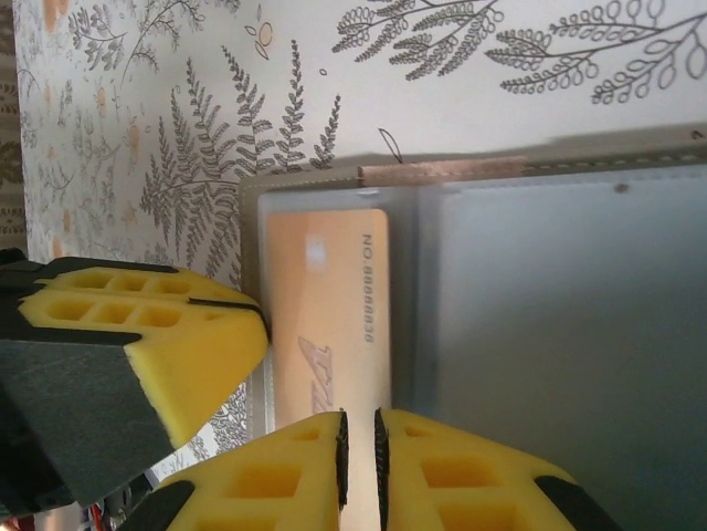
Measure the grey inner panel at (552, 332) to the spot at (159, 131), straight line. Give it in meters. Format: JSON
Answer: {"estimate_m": 0.197}
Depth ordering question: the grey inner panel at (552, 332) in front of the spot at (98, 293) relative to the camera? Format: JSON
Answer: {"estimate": true}
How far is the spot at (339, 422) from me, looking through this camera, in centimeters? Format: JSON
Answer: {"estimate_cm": 8.3}
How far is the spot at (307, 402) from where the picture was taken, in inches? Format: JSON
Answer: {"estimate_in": 5.0}
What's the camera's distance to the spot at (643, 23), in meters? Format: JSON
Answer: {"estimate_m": 0.071}
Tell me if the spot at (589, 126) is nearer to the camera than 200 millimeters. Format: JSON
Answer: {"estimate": true}
